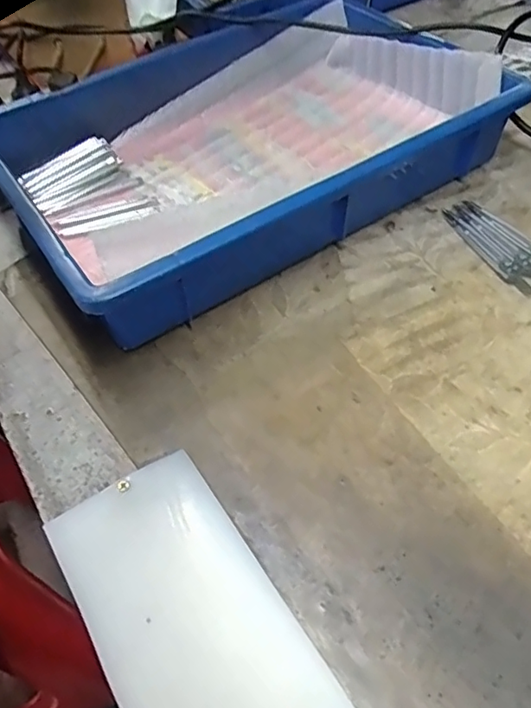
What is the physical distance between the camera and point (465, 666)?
11.62 inches

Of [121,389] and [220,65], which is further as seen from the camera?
[220,65]

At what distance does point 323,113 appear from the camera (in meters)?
0.580

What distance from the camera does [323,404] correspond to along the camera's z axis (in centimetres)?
39.0

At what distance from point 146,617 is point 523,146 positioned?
512 mm

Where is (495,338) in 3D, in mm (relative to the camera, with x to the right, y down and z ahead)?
(166, -11, 420)

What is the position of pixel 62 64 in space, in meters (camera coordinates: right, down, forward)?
(-0.222, -0.316, 0.615)

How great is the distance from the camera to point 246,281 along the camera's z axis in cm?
44.0

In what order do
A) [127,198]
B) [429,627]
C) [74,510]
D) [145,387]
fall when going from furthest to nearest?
[127,198] > [145,387] > [74,510] > [429,627]

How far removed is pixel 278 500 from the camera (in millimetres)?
350

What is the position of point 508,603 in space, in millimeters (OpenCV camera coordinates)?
(129, 132, 312)

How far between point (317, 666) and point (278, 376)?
181 millimetres

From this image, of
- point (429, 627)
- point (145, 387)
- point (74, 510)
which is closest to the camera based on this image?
point (429, 627)

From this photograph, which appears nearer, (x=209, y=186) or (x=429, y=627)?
(x=429, y=627)

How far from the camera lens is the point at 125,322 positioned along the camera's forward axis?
383mm

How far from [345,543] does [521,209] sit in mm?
334

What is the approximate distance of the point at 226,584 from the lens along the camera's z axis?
308 millimetres

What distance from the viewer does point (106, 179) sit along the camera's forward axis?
0.522 metres

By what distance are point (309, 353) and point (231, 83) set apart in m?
0.324

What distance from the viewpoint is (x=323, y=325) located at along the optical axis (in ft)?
1.411

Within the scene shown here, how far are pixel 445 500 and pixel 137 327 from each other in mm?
228

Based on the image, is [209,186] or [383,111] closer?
[209,186]

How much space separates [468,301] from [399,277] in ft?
0.183
